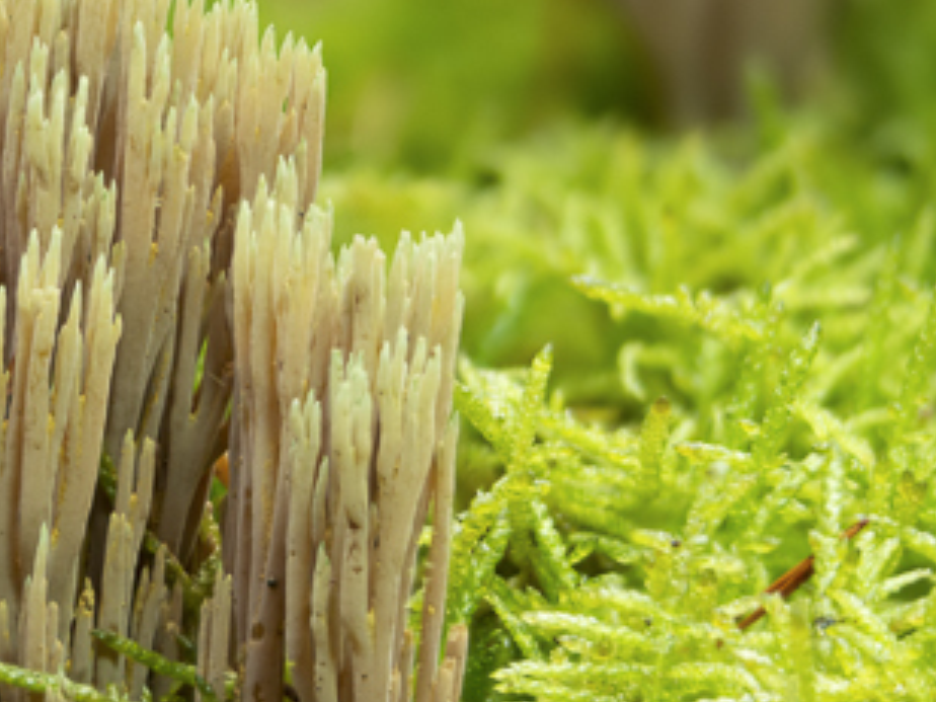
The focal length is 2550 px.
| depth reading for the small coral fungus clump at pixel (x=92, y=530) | 168 mm |
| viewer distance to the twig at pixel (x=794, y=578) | 183 mm |
